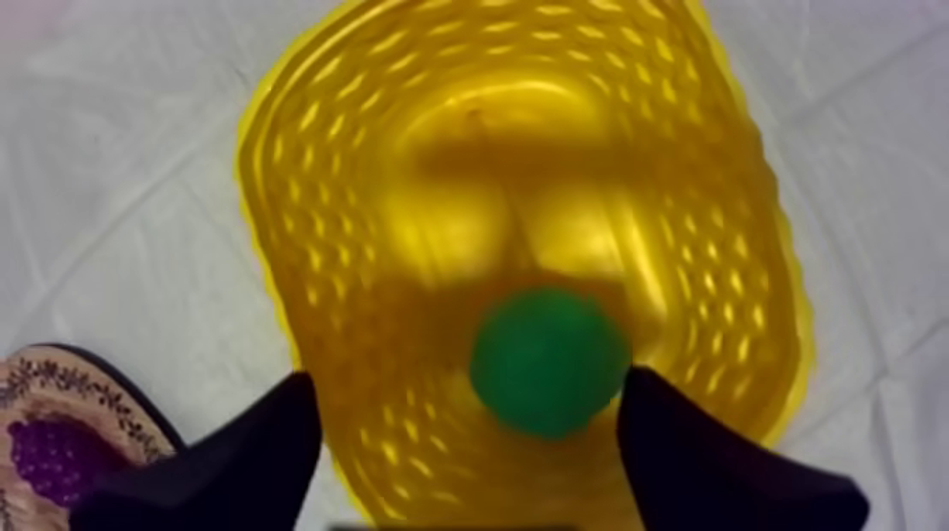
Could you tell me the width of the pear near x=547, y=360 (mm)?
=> ~65 mm
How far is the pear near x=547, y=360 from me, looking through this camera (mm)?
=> ~218 mm
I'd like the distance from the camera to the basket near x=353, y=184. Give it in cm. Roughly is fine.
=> ~26 cm
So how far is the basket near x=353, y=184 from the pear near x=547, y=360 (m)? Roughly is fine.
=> ~0.13 m
